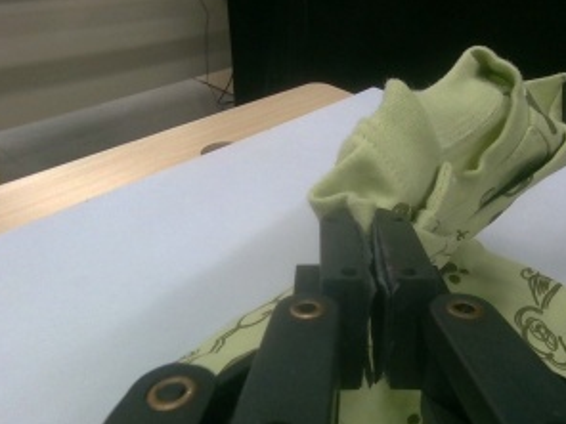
Input: Distance from the surface at (205,281) to the surface at (297,67)? Reply in plain English.
Output: The distance from the surface at (297,67) to the surface at (205,281) is 4.1 ft.
Input: What is the distance between the camera and the surface at (532,205)? Reply in plain English.
Output: From where the picture was taken, the surface at (532,205) is about 1.2 ft away.
Input: Which has the larger distance to the camera, the surface at (79,46) or the surface at (58,146)? Reply in plain English.
Output: Of the pair the surface at (79,46) and the surface at (58,146), the one farther out is the surface at (58,146).
Input: Say the depth of the surface at (297,67). Reply in plain English.
Output: The camera depth at the surface at (297,67) is 4.6 ft.
